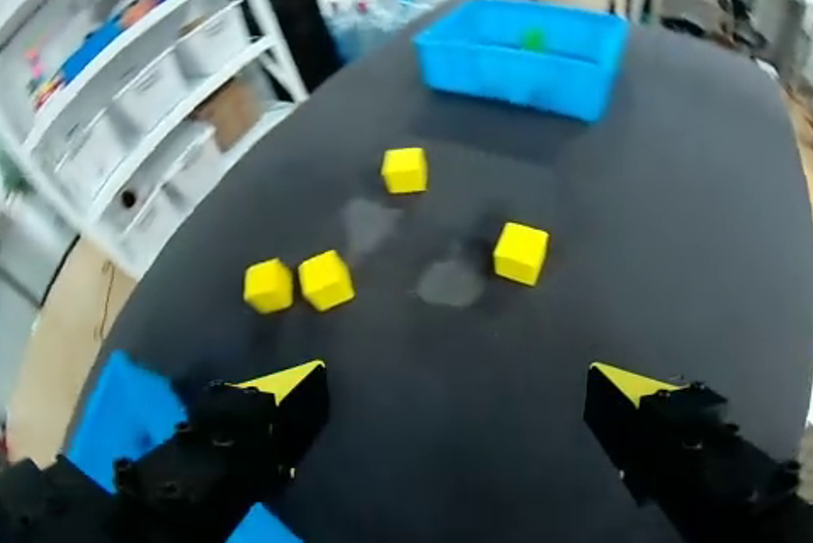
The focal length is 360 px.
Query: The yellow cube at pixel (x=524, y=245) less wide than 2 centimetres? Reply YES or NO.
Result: NO.
